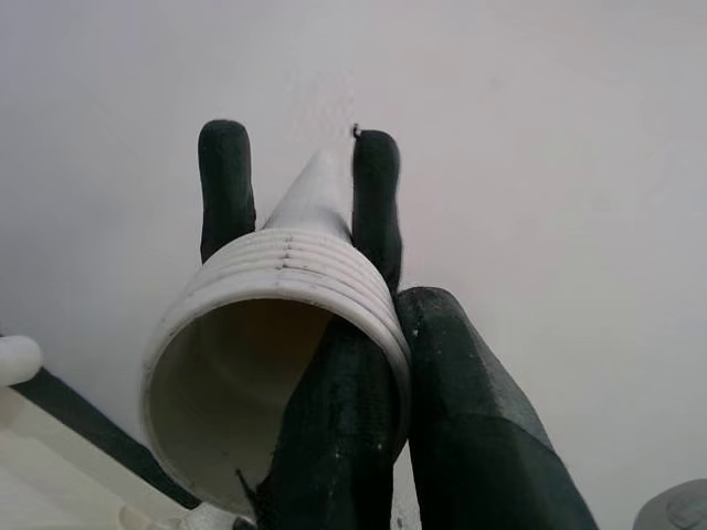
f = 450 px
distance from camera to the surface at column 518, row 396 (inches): 2.5
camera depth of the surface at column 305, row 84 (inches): 28.0
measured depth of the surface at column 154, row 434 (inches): 3.0
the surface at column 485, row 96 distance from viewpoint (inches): 27.6
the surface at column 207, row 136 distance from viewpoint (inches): 6.3
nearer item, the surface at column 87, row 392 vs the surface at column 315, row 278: surface at column 315, row 278
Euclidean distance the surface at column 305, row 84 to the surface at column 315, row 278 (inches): 27.8
